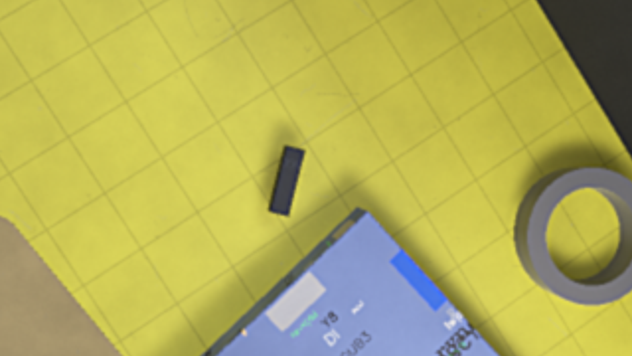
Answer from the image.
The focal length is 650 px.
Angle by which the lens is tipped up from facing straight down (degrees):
9
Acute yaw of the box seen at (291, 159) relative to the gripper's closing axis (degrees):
77
